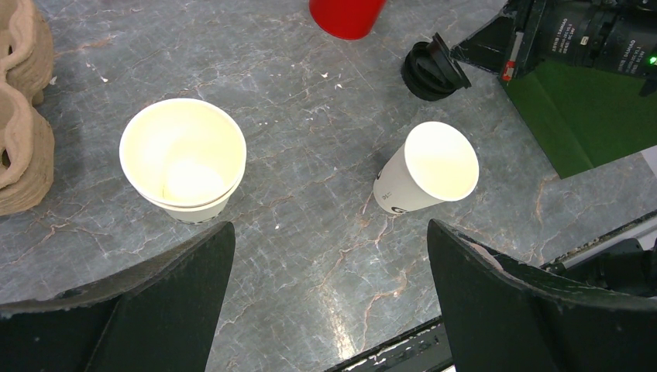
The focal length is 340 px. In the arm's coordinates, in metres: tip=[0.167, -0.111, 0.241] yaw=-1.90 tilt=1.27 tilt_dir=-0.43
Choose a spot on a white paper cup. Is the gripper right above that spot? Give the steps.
White paper cup: pixel (428, 176)
Spot straight below the gripper: (265, 280)
Gap right in the image ≈ 0.150 m
Gap up in the image ≈ 0.100 m
Image right, in the arm's axes = (cos(yaw), sin(yaw)) = (cos(-1.90), sin(-1.90)) = (-0.323, -0.946)
Image up, in the arm's axes = (-sin(yaw), cos(yaw)) = (0.946, -0.323)
Move = gap right × image right + gap up × image up = 0.150 × (-0.323, -0.946) + 0.100 × (0.946, -0.323) = (0.046, -0.174) m
Goal = tip + move = (0.167, -0.111) + (0.046, -0.174) = (0.213, -0.285) m
Distance to move = √(0.046² + (-0.174)²) = 0.180 m
Lined up (within 0.02 m)? 0.180 ≥ 0.02, so no
